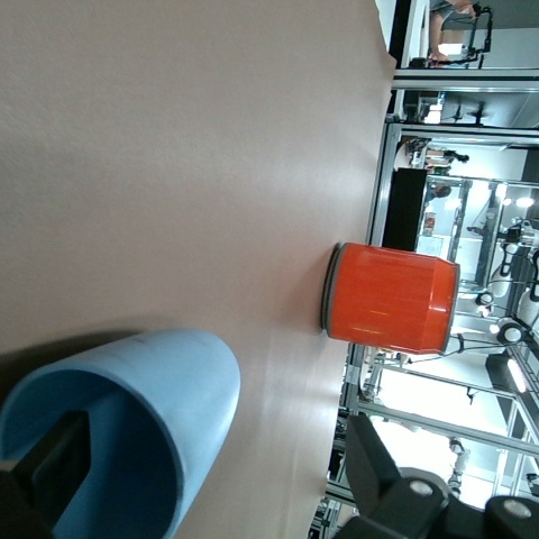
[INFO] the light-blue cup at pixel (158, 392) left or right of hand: left
